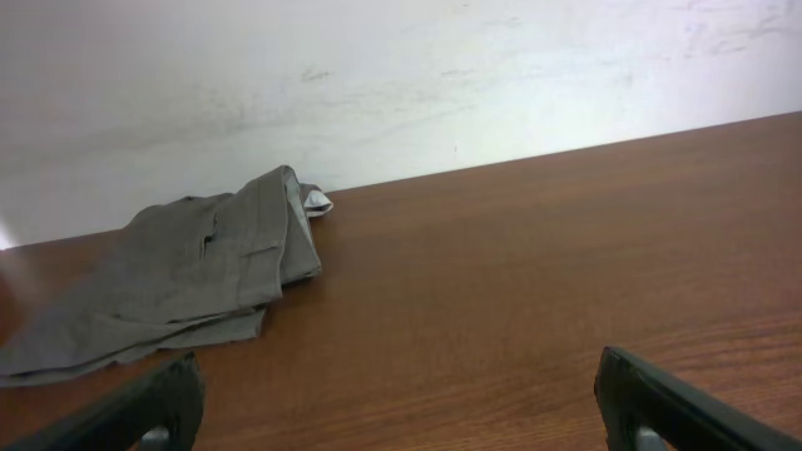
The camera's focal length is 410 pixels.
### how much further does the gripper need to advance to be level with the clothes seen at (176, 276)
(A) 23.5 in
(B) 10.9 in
(B) 10.9 in

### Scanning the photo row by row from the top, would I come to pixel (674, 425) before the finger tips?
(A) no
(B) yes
(A) no

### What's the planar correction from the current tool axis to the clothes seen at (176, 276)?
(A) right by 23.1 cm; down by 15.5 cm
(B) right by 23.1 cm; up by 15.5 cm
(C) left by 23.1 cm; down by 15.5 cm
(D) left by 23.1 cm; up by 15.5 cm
(C) left by 23.1 cm; down by 15.5 cm

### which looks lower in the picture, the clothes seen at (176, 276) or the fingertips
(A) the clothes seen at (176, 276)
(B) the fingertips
(B) the fingertips

